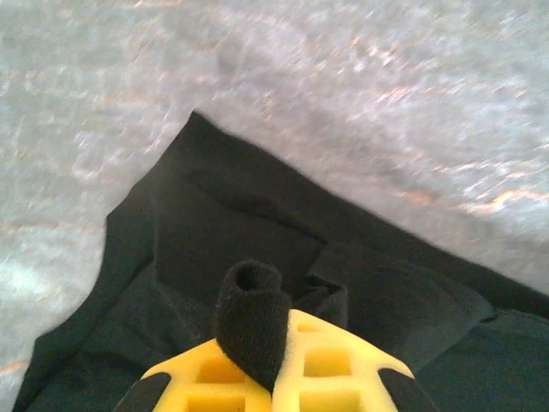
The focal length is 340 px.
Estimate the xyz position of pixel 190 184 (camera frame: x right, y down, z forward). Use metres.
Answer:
(-0.067, -0.019, 0.280)

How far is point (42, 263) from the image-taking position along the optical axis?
276mm

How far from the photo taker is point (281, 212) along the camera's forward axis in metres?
0.280

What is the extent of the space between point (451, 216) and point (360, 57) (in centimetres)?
16.1

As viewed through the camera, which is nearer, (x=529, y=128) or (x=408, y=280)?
(x=408, y=280)

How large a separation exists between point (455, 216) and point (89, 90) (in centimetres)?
33.0

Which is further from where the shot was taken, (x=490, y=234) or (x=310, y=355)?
(x=490, y=234)

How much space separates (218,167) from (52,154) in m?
0.135

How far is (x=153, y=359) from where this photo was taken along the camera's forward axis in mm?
268

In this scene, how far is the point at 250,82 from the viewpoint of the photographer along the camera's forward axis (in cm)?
28.1

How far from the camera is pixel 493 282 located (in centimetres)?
29.4

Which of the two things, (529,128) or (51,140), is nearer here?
(51,140)

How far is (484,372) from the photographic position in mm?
286

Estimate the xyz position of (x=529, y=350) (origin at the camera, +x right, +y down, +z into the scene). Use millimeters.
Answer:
(223, 124, 288)

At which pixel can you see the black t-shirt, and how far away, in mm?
(232, 215), 281 mm

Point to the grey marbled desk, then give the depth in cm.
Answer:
(360,86), 28.8 cm

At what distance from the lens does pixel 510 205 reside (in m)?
0.303

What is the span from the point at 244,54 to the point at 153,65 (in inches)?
2.99

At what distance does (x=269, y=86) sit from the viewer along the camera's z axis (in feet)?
0.926
